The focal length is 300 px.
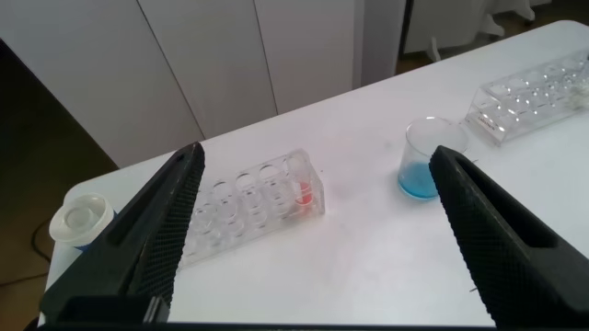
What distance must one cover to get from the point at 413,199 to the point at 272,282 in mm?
243

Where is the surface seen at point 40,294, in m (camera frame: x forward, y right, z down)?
(1.250, -1.056, 0.552)

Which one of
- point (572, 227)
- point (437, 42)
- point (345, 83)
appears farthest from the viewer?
point (437, 42)

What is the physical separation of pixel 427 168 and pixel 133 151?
1204 millimetres

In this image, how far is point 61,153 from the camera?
1.804 meters

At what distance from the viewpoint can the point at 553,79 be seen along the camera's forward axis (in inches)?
19.62

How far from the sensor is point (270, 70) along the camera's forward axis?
1303mm

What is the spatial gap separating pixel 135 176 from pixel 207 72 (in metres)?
0.823

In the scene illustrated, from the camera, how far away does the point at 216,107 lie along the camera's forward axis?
4.613ft

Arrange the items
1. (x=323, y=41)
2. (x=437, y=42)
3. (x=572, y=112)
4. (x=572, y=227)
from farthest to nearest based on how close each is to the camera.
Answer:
(x=437, y=42) → (x=323, y=41) → (x=572, y=112) → (x=572, y=227)

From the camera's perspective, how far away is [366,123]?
22.25 inches

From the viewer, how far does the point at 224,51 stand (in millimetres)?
1213

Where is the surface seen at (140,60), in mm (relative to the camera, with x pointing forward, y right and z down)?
(1093, -550, -386)

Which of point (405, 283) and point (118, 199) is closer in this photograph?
point (405, 283)

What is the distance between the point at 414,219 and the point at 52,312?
0.445 m

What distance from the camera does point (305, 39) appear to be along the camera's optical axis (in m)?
1.162

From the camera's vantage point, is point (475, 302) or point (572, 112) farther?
point (572, 112)

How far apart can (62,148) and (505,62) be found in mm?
2233

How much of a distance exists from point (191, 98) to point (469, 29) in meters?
1.589

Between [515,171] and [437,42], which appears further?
[437,42]

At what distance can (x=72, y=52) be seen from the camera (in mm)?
925

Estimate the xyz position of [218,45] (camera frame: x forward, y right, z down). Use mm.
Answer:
(1187, -282, -477)

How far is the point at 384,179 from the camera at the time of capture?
484 millimetres
